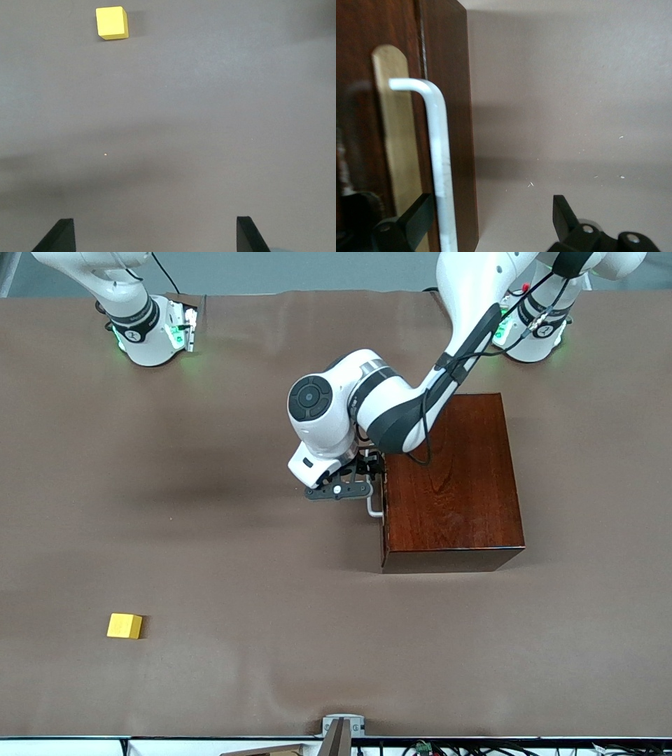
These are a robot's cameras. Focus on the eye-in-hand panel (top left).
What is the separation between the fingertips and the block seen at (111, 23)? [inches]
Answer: 16.9
